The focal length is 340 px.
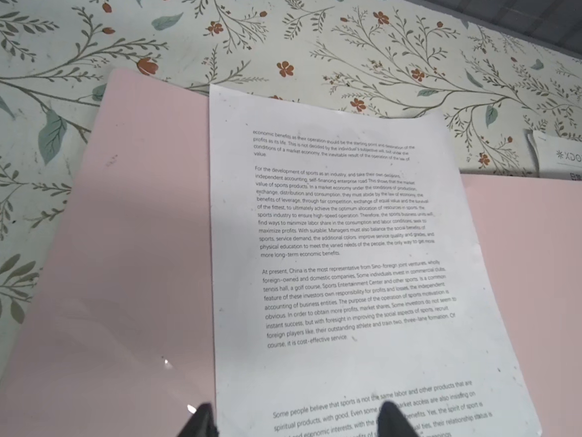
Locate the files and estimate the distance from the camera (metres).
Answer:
(345, 268), 0.249 metres

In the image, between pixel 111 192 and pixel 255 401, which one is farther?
pixel 111 192

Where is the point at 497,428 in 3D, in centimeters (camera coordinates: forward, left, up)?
(23.4, -14.8, -14.1)

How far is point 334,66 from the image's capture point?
1.084ft

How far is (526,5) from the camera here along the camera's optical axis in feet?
1.471

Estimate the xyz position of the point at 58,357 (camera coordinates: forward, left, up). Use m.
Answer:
(0.187, 0.130, -0.073)

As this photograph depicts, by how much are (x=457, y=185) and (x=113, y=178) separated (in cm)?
28.6

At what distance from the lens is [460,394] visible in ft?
0.774

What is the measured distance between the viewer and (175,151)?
0.253 m

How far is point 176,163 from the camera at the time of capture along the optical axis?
249 millimetres

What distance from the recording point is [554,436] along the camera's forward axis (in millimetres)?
242

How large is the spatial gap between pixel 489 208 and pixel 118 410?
12.82 inches

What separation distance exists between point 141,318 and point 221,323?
0.157 ft

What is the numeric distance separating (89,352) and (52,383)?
21 millimetres

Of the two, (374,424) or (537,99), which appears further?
(537,99)

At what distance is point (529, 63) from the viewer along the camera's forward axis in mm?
422

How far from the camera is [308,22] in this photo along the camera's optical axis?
1.129ft

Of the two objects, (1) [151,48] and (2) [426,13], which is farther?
(2) [426,13]
